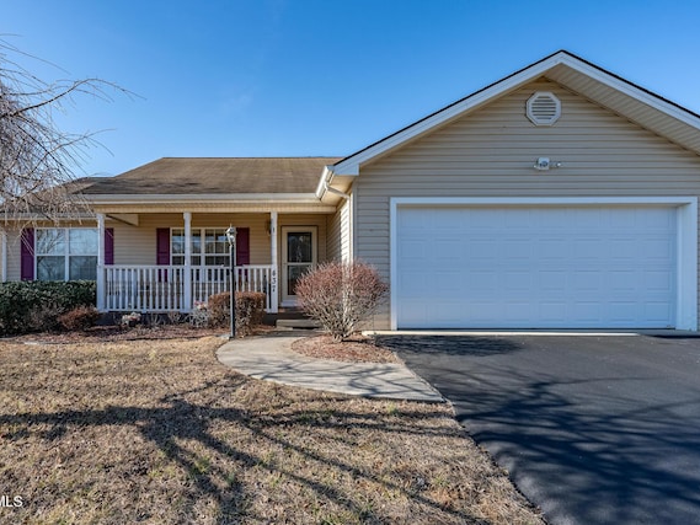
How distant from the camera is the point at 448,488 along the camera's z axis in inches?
98.2

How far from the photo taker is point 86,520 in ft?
7.27

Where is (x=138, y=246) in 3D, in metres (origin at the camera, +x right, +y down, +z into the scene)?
(-5.95, -0.45, 11.18)

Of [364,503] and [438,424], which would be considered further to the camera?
[438,424]

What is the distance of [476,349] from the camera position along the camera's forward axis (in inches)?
246

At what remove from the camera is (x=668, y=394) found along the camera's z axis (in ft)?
13.8

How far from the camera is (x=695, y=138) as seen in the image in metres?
7.32

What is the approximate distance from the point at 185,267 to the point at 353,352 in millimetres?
5072

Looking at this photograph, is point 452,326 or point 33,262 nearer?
point 452,326

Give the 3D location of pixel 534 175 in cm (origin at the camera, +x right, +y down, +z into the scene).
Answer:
(362, -171, 776)

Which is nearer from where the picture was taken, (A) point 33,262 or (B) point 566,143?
(B) point 566,143

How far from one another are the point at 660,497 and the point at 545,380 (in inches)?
90.8

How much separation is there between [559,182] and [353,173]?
4.06 meters

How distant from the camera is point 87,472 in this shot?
8.77 ft

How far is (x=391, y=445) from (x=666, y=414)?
2659 millimetres

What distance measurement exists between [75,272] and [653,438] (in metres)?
12.7

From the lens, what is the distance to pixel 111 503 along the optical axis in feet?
7.75

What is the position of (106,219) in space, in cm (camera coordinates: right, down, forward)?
(-651, -115, 1063)

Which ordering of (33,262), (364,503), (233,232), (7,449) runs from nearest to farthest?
1. (364,503)
2. (7,449)
3. (233,232)
4. (33,262)

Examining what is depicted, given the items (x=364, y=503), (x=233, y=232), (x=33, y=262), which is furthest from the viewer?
(x=33, y=262)

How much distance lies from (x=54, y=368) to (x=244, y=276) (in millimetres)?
4705

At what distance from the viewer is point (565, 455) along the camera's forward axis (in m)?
2.88

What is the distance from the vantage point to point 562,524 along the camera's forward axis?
216 cm
